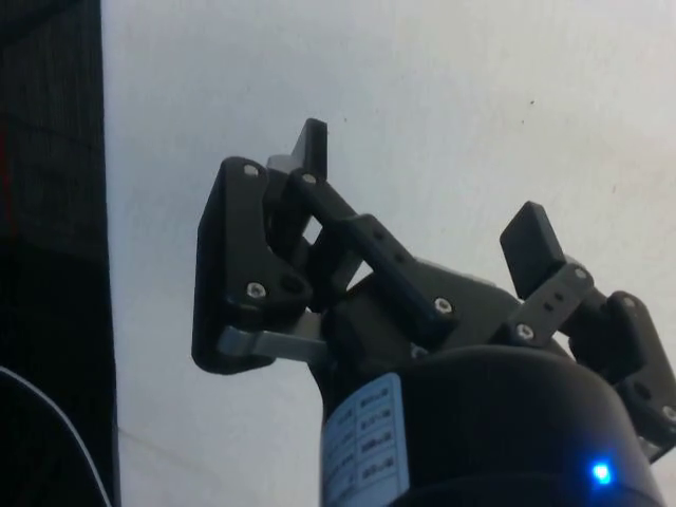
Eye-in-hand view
Which is nearer to us in this shot, pixel [60, 310] or pixel [134, 338]? Tell me briefly.
Answer: Pixel [134, 338] sits closer.
Compare the depth of pixel [176, 302] and pixel [82, 262]; which is closer to the camera? Tell me briefly.
Answer: Pixel [176, 302] is nearer the lens.
What's the depth to pixel [34, 335]? Tell me briefly.
Answer: 1.46m from the camera.
what depth is pixel [58, 245] at
Tell me briefly.
Answer: Maybe 1.61m.
Pixel [58, 245] from pixel [60, 310], distance? Tell me briefly.
Answer: approx 0.19m
Please report the distance between the lens and pixel [95, 212]. Tell me briefly.
Answer: It's 1.53m away.
What's the 3D distance pixel [34, 335] to pixel [176, 302]? Tell me briefly.
Answer: 1.09m
